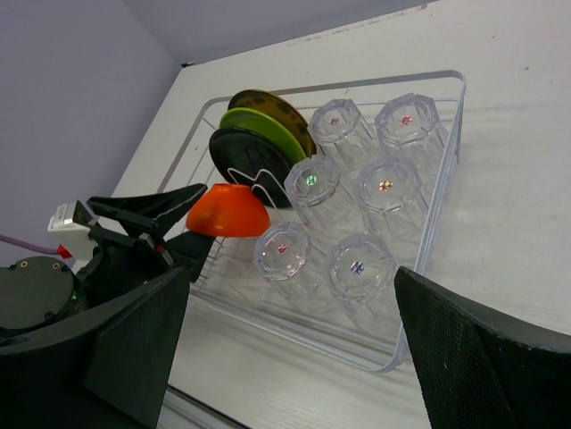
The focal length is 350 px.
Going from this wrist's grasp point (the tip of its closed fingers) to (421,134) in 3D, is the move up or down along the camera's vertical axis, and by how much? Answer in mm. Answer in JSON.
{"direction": "up", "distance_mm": 102}

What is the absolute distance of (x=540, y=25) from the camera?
46.2 centimetres

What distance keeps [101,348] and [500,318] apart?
9.9 cm

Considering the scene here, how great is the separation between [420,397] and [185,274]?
0.297 m

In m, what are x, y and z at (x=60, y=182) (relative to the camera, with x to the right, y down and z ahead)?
(-0.521, -0.084, 0.777)

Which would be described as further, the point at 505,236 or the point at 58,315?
the point at 505,236

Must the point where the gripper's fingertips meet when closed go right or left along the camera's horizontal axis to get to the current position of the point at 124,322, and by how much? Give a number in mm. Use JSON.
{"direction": "left", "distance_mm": 43}

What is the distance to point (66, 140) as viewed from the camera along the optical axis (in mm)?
779

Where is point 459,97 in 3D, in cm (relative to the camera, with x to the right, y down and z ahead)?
(16.4, -12.0, 34.2)

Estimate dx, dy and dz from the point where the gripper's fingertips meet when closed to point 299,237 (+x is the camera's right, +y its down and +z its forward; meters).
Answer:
(0.008, -0.001, 0.203)

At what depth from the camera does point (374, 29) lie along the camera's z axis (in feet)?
2.055

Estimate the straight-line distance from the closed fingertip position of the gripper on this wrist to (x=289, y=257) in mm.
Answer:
199

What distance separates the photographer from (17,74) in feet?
2.277

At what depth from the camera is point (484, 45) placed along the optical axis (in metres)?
0.493

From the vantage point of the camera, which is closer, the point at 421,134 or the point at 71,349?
the point at 71,349

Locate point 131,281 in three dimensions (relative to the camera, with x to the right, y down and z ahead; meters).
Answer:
(-0.164, 0.063, 0.356)

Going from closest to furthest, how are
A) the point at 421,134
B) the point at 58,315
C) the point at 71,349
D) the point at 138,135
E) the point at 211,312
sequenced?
the point at 71,349 → the point at 58,315 → the point at 421,134 → the point at 211,312 → the point at 138,135

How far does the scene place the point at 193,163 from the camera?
0.709 m

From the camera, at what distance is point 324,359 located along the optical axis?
398 millimetres

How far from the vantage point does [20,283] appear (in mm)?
299

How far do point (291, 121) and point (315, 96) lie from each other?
19.9cm

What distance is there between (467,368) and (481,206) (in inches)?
13.85

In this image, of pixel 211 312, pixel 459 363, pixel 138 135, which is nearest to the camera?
pixel 459 363

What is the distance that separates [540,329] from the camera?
0.084 m

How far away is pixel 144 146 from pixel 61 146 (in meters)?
0.174

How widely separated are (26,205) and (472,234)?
83.4cm
